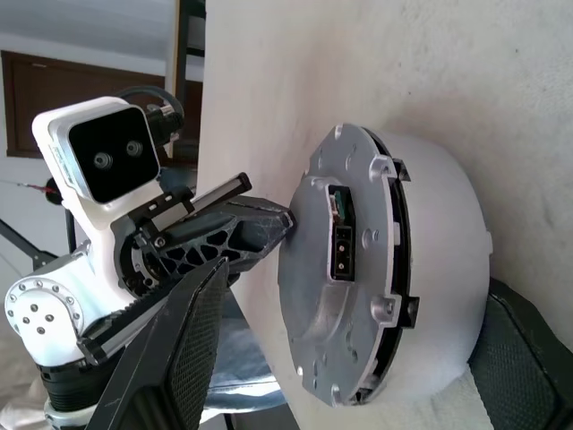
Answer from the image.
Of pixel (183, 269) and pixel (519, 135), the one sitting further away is pixel (183, 269).
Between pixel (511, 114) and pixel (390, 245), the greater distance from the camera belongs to pixel (511, 114).
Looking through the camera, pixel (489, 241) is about 80 mm away.
